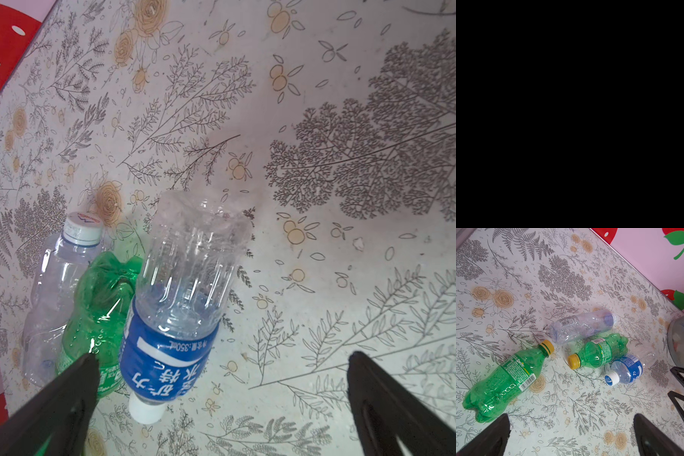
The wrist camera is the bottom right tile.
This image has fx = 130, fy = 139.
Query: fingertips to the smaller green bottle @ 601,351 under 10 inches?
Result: Yes
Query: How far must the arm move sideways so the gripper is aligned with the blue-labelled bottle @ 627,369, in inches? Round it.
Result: Maybe 5 inches right.
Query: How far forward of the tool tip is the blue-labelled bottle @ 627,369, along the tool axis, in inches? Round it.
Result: It's 7 inches.
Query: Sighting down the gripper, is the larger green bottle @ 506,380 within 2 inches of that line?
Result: No
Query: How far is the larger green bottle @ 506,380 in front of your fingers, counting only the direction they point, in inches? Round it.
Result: The larger green bottle @ 506,380: 4 inches.
